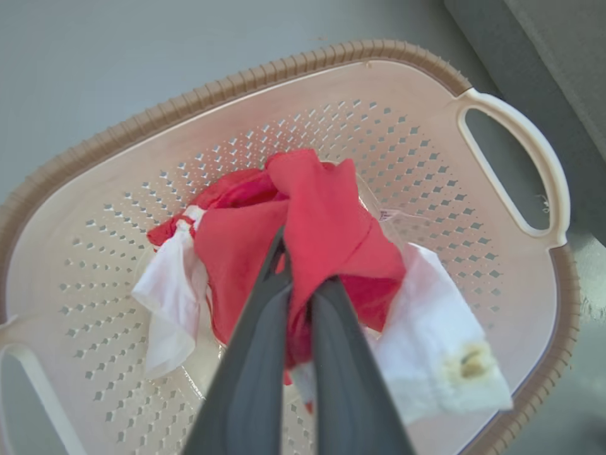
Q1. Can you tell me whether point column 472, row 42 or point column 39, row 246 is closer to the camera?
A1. It looks like point column 39, row 246 is nearer.

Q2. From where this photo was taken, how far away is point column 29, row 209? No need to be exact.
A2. Around 13 centimetres.

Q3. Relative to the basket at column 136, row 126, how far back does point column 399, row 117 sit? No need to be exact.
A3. It's 8 centimetres farther away.

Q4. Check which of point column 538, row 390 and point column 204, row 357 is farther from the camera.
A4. It would be point column 204, row 357.

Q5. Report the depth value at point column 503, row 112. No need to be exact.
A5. That's 17 centimetres.

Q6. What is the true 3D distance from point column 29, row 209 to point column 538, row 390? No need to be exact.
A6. My estimate is 26 centimetres.

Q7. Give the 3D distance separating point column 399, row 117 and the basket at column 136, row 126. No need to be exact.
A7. I'd say 17 centimetres.

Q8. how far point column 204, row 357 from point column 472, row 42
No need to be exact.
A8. 40 centimetres or so.

